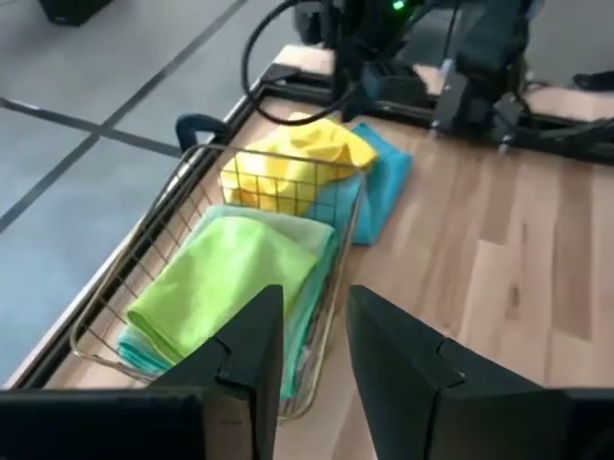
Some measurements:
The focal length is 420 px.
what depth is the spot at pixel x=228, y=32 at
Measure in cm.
Measured from the camera, the spot at pixel x=228, y=32 is 268.0 centimeters away.
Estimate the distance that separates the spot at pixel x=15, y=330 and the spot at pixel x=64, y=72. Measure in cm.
The distance separating the spot at pixel x=15, y=330 and the spot at pixel x=64, y=72 is roughly 178.7 centimeters.
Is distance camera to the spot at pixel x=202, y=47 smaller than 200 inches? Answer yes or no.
yes
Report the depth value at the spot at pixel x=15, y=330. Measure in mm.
The distance between the lens and the spot at pixel x=15, y=330 is 1402 millimeters.
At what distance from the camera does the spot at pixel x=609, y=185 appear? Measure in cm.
In this image, the depth of the spot at pixel x=609, y=185 is roughly 61.4 centimeters.
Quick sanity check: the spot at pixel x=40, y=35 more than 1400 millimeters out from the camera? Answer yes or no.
yes
